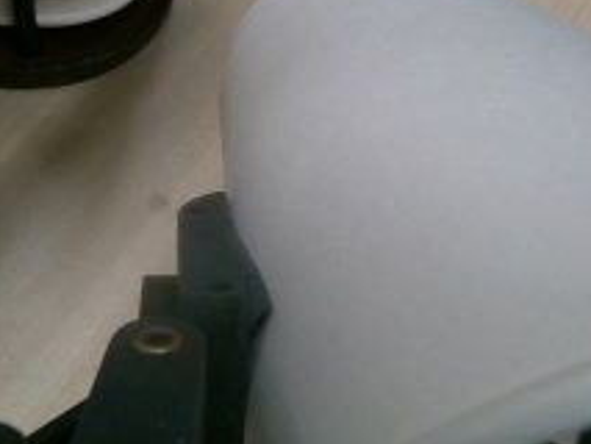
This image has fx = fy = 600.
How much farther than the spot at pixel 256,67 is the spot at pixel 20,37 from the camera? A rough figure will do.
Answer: Approx. 2 inches.
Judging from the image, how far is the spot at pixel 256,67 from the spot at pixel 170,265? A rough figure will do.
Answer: Approx. 3 inches.
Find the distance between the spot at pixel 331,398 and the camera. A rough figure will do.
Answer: Approx. 3 inches.
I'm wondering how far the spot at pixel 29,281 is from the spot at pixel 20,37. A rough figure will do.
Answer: Approx. 3 inches.
